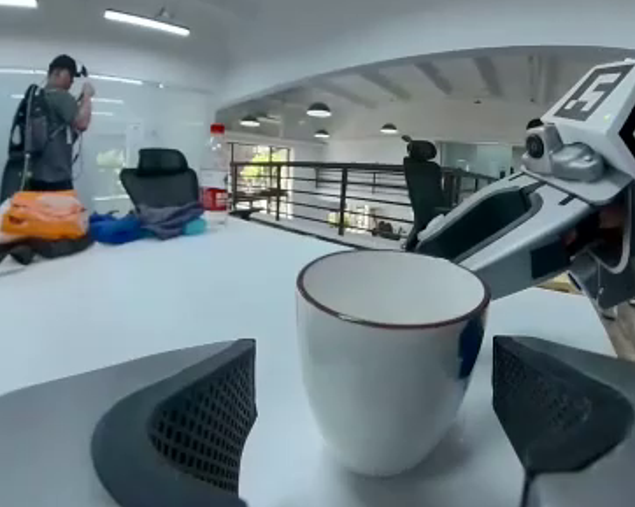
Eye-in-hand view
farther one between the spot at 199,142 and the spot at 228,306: the spot at 199,142
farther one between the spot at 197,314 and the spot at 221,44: the spot at 221,44
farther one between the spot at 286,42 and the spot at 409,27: the spot at 286,42
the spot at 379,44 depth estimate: 2.39m
